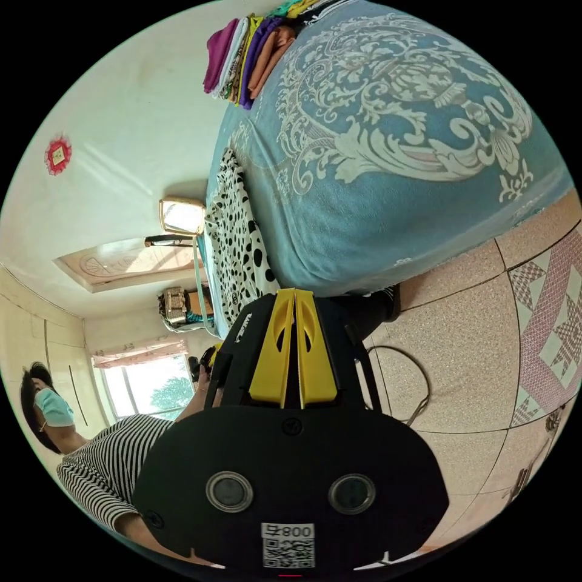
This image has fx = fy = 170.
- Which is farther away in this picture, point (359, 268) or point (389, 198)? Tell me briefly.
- Probably point (359, 268).
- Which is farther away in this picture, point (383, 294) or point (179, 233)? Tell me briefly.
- Probably point (179, 233).
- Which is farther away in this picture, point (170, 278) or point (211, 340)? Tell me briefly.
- Probably point (211, 340).
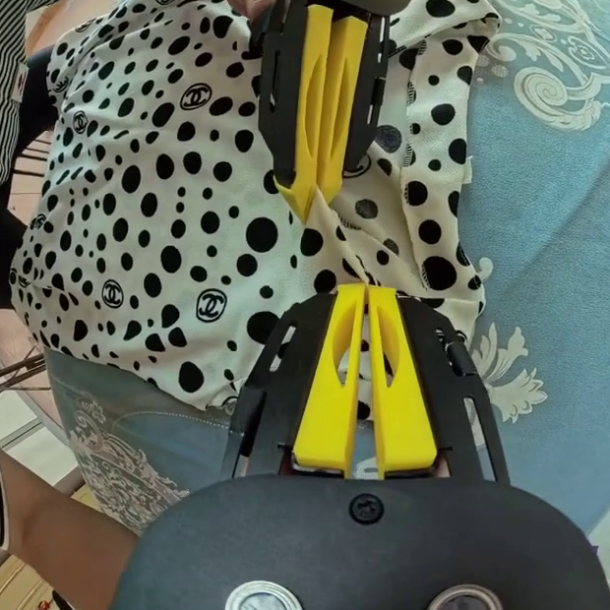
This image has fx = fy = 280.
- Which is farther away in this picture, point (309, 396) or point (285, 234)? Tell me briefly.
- Probably point (285, 234).
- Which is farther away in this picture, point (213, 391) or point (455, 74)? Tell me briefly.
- Probably point (213, 391).
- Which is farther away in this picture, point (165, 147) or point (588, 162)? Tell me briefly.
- Probably point (165, 147).
